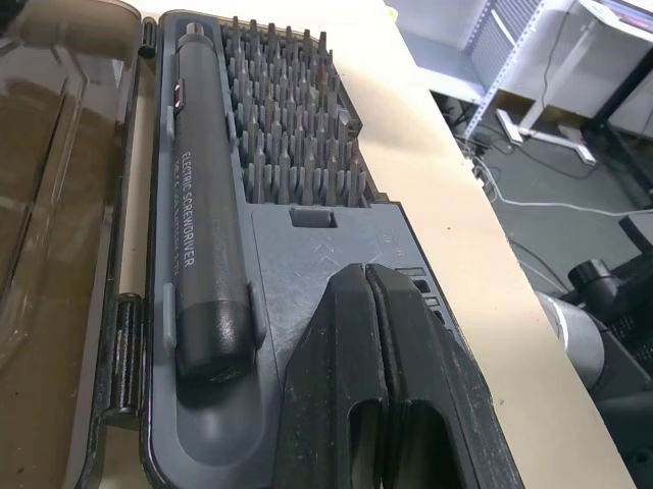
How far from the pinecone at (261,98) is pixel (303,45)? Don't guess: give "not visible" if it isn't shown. not visible
